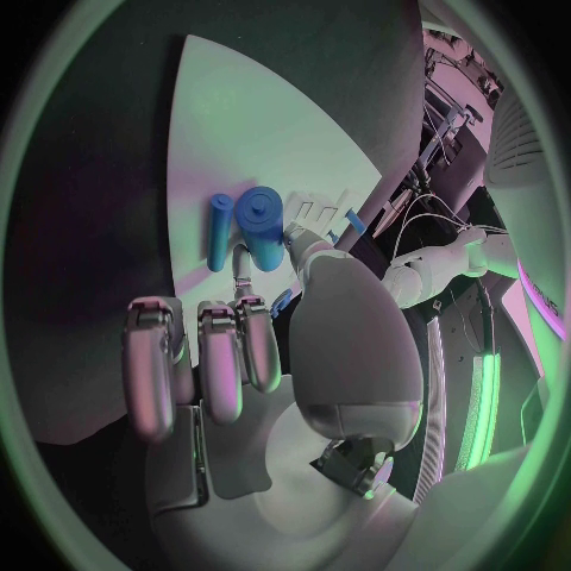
Prompt: Quick one: depth of the point at (294,140)? (Unit: m)
Response: approximately 0.099 m

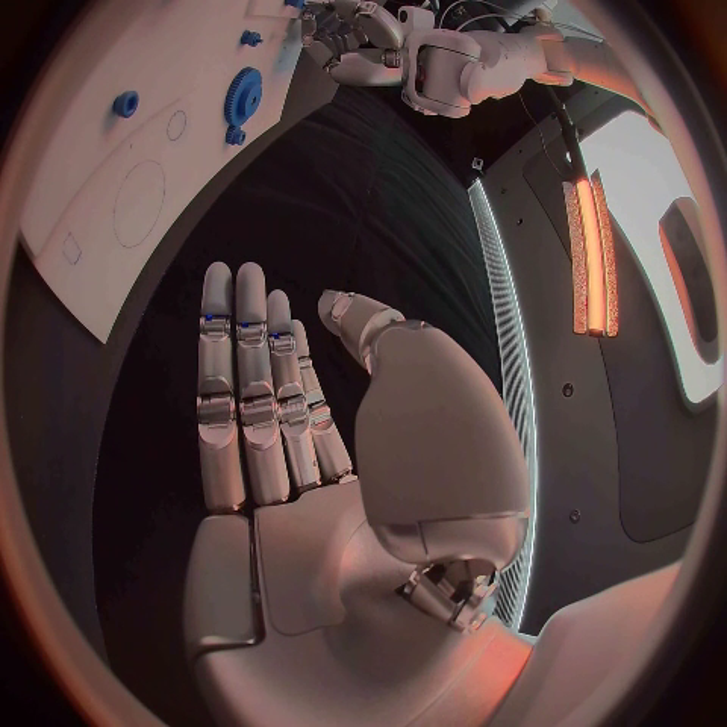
Prompt: Quick one: depth of the point at (227,161)? (Unit: m)
Response: approximately 0.185 m

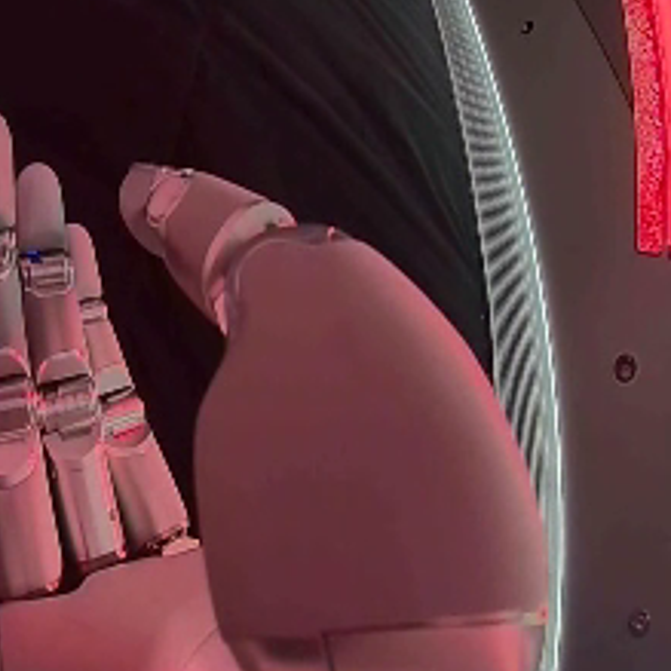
Prompt: Quick one: depth of the point at (436,166)? (Unit: m)
Response: approximately 1.804 m

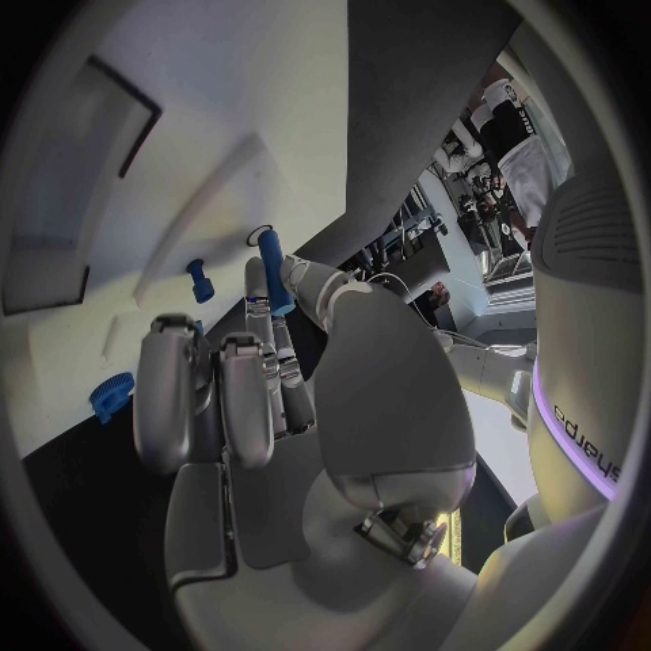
Prompt: Quick one: depth of the point at (270,224)? (Unit: m)
Response: approximately 0.126 m

